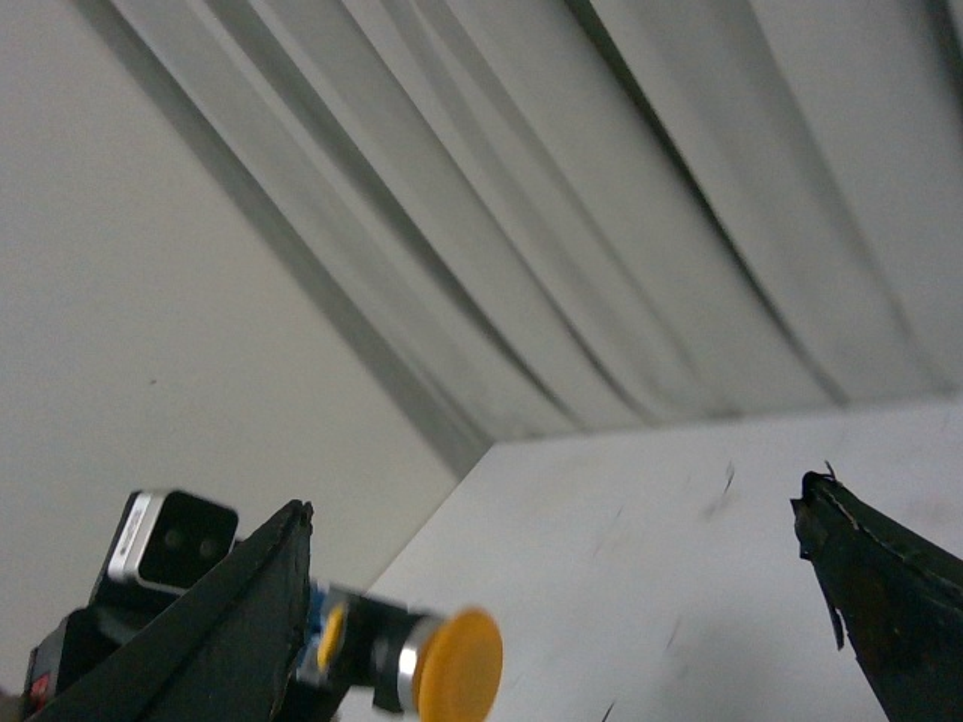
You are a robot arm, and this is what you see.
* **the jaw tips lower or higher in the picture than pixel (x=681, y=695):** higher
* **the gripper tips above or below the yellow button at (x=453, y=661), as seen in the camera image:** above
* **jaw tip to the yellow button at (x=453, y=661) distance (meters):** 0.10
